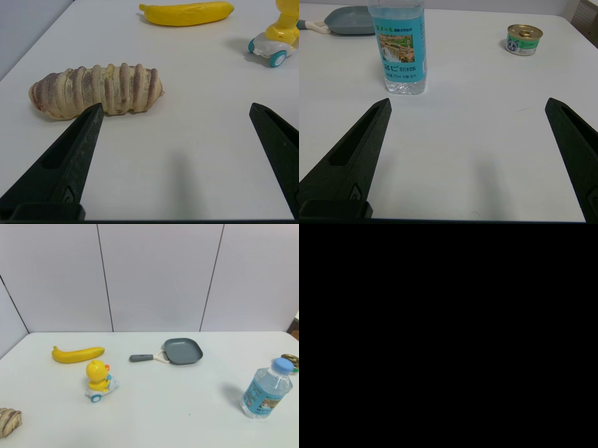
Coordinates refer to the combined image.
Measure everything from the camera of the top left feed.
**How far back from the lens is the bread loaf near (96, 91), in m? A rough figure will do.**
0.22 meters

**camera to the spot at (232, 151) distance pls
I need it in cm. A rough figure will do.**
20 centimeters

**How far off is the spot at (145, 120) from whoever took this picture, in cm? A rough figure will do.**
24 centimeters

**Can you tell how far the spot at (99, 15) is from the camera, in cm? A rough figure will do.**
48 centimeters

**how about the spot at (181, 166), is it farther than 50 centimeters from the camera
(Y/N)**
N

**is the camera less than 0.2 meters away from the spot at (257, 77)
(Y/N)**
N

